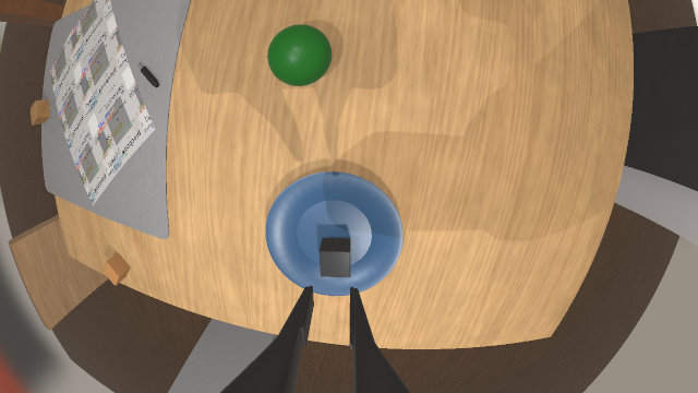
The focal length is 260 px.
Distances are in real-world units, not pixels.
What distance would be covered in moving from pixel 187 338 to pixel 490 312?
6.689 ft

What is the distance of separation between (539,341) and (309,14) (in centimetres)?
240.6

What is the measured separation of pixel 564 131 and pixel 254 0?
39.0cm

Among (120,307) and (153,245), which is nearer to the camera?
(153,245)

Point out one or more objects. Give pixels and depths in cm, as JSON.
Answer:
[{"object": "ball", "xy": [299, 55], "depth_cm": 17.8}, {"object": "plug", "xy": [148, 75], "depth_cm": 21.9}, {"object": "block", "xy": [335, 257], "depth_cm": 25.0}, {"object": "plate", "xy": [334, 217], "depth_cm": 27.1}]

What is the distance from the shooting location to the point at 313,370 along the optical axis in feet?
4.934

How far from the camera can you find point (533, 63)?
21.9 centimetres

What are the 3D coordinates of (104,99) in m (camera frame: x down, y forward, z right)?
(-0.135, 0.231, -0.343)

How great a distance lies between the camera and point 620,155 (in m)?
0.243

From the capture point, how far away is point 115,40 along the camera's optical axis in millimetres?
207

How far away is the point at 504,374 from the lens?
5.177ft

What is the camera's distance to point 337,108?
0.797ft

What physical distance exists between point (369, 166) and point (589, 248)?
387 millimetres

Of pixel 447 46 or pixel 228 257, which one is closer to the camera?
pixel 447 46

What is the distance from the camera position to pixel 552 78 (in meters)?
0.222

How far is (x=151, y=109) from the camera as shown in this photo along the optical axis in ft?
0.783

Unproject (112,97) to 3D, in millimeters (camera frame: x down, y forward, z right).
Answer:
(-134, 231, -320)

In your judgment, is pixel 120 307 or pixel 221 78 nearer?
pixel 221 78
